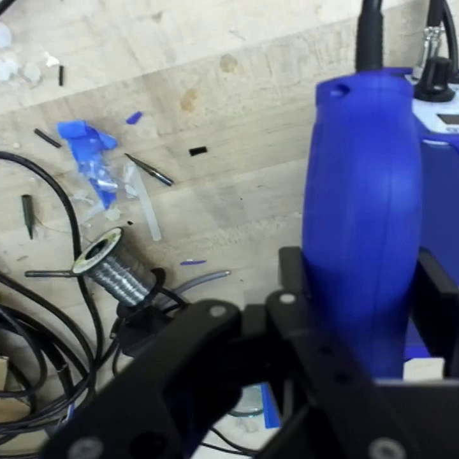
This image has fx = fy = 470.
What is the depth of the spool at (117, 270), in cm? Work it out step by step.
True span ~ 6.8 cm
Opposite edges: (91, 244), (148, 302)
Span in the image = sqrt((148 - 91)**2 + (302 - 244)**2) = 81 px
Distance = focal length * true span / span in the image = 470 * 6.8 / 81 = 39.5 cm
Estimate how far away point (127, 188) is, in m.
0.380
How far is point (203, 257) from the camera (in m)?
0.424
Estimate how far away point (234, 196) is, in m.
0.392
